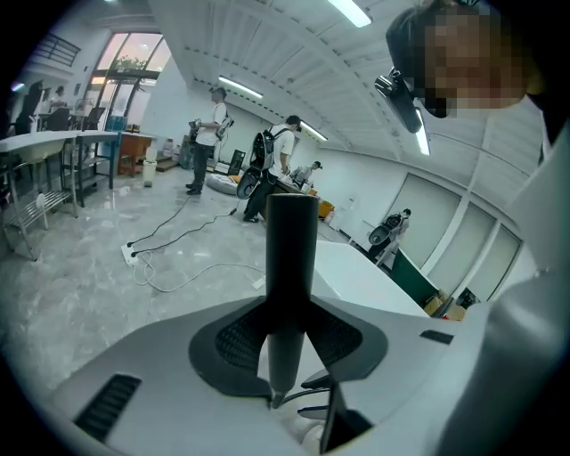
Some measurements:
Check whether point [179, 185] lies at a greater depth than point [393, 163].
no

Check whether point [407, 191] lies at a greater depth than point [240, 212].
yes

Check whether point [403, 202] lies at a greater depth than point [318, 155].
no

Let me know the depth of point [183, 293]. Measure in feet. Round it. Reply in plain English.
Around 2 ft.

